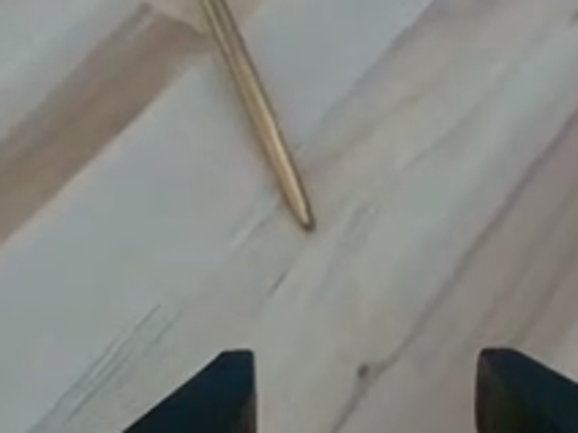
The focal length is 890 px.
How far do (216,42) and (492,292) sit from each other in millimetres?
113

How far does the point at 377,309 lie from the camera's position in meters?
0.21

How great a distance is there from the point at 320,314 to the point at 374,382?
0.070 feet

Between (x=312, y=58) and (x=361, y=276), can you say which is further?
(x=312, y=58)

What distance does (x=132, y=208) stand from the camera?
0.759ft

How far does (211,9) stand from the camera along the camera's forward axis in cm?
26.5

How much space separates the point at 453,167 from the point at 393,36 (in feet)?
0.17

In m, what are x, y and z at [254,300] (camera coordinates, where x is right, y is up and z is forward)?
(-0.008, -0.020, 0.212)

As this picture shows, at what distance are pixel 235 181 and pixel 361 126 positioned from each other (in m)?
0.04

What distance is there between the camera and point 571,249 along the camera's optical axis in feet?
0.70

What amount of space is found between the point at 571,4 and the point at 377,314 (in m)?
0.12

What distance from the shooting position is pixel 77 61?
0.26 metres

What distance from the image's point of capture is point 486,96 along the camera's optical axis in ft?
0.80

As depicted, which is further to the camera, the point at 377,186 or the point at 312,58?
the point at 312,58

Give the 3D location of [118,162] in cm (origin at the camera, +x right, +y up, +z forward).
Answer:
(-4.6, 1.5, 24.0)

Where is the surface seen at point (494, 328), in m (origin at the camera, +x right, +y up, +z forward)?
(0.047, -0.026, 0.203)

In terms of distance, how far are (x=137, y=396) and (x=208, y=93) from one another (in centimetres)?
9.2

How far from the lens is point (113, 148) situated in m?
0.24

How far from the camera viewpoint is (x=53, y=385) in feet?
0.67

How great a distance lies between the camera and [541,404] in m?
0.09
